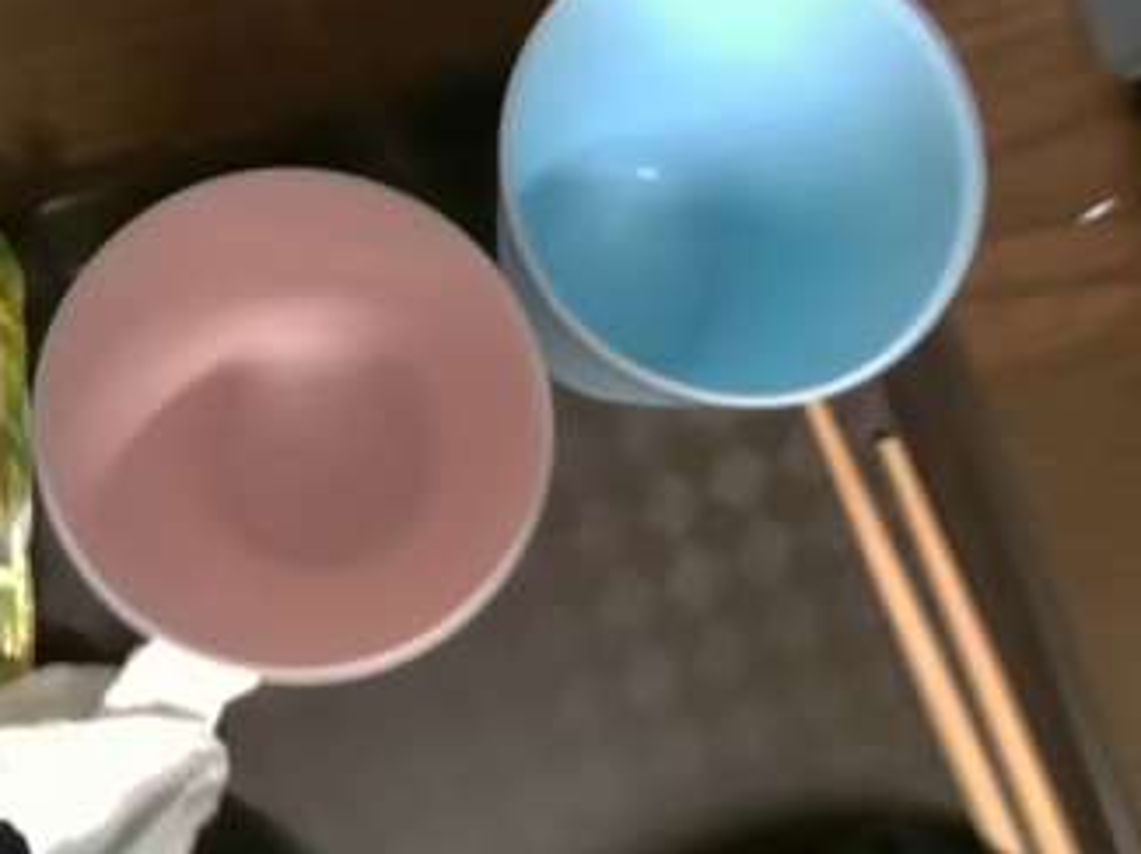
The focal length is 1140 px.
For the light blue cup at 740,113 to end up at the pinkish cup at 288,372, does it shift right or left?
left

Is the pinkish cup at 288,372 too wide to fit in a gripper that opens to 40 millimetres?
yes

Tell me if the light blue cup at 740,113 is up or down from the pinkish cup at 288,372 in this photo.
up

